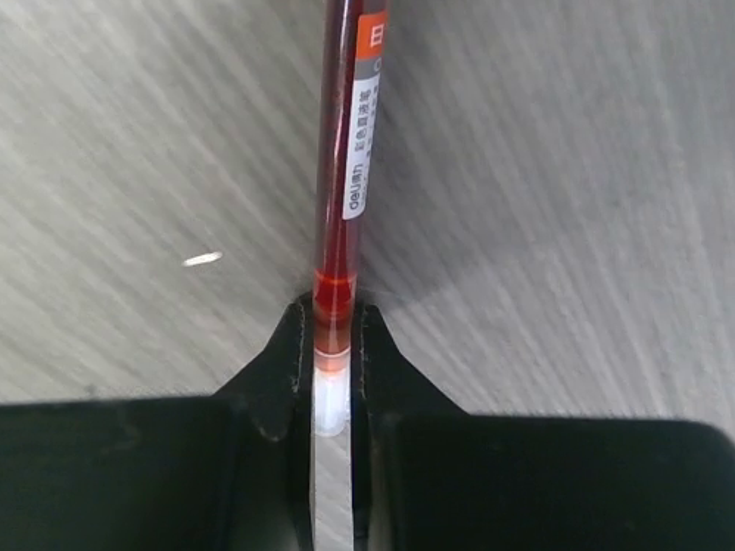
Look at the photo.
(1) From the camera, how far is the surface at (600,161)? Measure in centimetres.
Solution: 12.4 cm from the camera.
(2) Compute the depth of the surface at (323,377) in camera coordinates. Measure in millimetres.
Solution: Roughly 147 mm.
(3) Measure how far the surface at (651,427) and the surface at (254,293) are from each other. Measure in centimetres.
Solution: About 12.1 cm.
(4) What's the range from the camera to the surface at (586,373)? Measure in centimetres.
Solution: About 17.6 cm.
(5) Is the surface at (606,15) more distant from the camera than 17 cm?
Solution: no
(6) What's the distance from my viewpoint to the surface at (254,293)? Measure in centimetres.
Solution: Approximately 14.7 cm.
